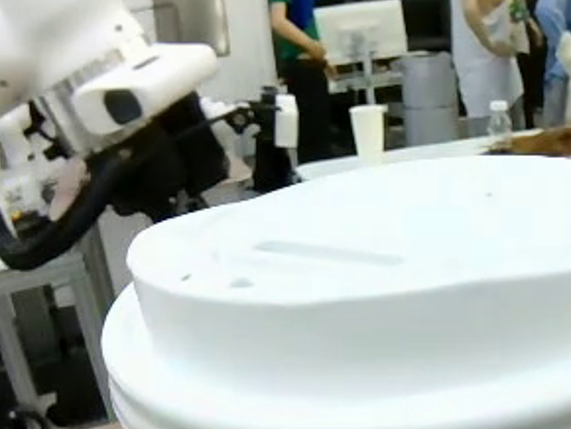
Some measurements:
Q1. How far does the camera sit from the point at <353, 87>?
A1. 16.9 feet.

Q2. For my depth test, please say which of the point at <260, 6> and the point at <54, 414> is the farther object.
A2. The point at <260, 6>.

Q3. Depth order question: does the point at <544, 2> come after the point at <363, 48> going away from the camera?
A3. Nope.

